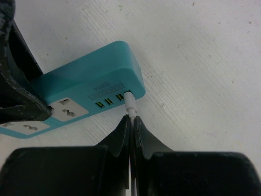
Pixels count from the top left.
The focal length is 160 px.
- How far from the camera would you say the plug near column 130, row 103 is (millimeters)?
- ~137 millimeters.
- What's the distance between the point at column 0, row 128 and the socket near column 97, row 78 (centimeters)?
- ~10.8 centimeters.
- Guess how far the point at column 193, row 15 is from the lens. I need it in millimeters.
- ~194 millimeters.
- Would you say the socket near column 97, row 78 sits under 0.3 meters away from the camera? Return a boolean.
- True
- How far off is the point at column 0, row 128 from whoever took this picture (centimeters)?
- ~14.7 centimeters.
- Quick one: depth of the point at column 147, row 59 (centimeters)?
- ~19.8 centimeters.
